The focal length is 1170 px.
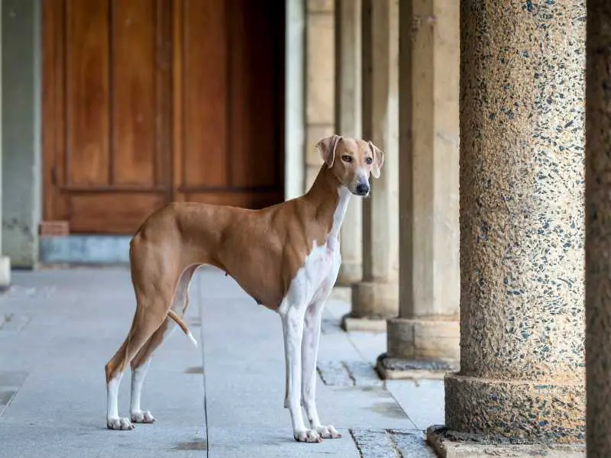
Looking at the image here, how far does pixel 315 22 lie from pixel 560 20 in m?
10.7

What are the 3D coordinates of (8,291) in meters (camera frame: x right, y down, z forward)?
(-3.19, 0.68, 12.61)

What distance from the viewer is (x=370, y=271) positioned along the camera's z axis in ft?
33.3

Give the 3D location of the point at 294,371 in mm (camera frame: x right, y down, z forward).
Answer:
(-52, 668, 5508)

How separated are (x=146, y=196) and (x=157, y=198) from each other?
6.4 inches

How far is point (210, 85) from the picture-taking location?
1644 centimetres

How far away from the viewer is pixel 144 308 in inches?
223

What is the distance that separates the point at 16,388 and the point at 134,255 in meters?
1.63

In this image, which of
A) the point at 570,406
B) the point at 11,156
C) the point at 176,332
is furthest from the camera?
the point at 11,156

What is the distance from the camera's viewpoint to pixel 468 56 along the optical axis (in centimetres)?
521

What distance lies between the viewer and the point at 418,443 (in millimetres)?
5535

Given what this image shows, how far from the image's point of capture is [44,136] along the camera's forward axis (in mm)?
16266

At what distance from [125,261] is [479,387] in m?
11.6

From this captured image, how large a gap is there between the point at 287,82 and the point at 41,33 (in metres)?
3.46

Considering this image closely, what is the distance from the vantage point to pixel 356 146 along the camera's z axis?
18.0 feet

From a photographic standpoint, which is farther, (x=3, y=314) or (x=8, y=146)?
(x=8, y=146)

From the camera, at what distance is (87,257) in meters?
16.2

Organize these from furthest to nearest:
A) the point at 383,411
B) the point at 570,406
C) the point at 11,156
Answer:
the point at 11,156
the point at 383,411
the point at 570,406

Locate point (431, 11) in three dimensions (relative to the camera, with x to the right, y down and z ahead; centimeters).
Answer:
(81, -140, 757)

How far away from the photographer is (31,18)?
15.8 m

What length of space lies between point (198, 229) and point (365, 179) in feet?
2.92

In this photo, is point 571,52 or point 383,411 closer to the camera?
point 571,52

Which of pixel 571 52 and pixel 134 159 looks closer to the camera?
pixel 571 52
